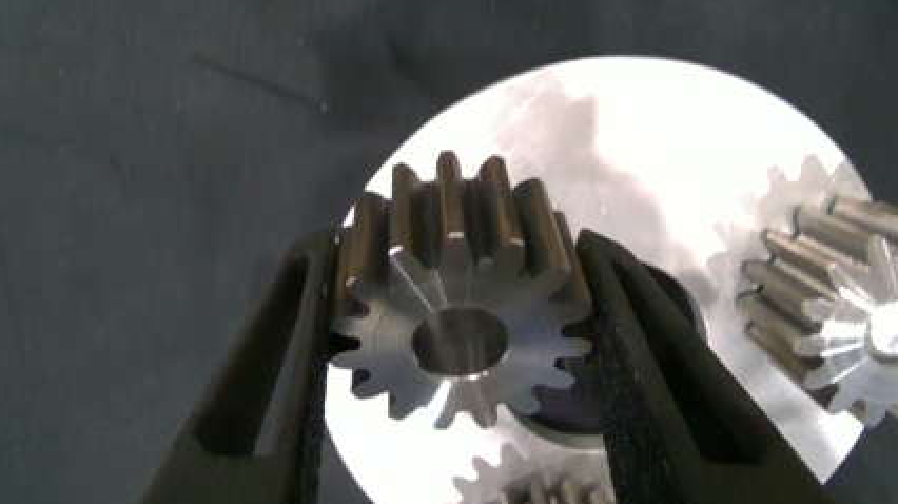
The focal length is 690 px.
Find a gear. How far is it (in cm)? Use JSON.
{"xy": [460, 287], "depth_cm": 10.4}
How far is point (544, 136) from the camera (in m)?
0.149
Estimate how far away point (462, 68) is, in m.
0.152
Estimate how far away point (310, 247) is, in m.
0.113
